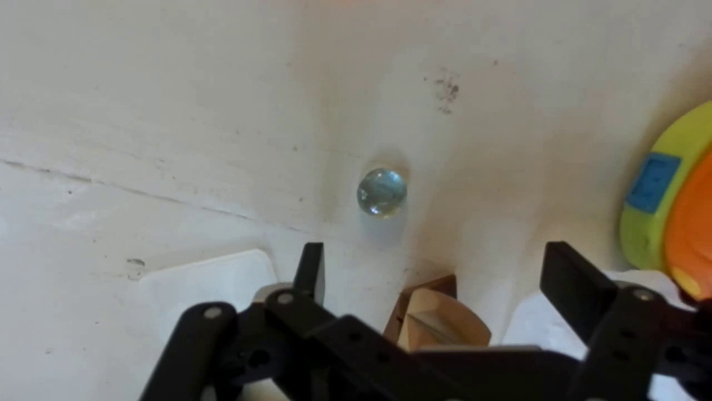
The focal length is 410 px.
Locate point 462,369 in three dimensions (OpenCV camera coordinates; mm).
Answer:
(23, 36, 90)

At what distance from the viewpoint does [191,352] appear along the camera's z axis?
0.093 m

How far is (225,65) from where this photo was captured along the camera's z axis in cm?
14.1

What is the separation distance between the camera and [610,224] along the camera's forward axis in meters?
0.179

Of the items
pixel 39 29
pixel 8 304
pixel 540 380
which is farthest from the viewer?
pixel 8 304

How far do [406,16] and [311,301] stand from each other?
0.100 metres

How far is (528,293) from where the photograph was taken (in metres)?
0.181

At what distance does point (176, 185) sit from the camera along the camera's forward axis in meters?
0.153

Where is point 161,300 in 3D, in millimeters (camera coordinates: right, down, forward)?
(-82, 40, 169)

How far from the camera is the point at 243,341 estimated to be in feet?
0.360

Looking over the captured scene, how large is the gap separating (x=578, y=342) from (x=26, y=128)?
0.782ft

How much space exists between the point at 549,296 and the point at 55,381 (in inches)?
8.27

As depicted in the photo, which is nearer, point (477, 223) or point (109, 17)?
point (109, 17)

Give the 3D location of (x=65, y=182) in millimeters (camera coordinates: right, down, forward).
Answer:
(-107, -8, 149)

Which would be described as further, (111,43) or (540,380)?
(111,43)

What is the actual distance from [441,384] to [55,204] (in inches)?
6.01

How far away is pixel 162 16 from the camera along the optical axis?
134 mm

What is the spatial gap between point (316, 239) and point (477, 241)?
6.9 centimetres

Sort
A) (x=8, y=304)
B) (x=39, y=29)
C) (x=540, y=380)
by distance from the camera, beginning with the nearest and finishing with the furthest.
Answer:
(x=540, y=380) → (x=39, y=29) → (x=8, y=304)

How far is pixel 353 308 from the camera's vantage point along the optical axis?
7.11 inches

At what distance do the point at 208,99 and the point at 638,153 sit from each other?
17.1 cm

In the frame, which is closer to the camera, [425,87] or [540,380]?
[540,380]

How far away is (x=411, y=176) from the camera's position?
16.2cm
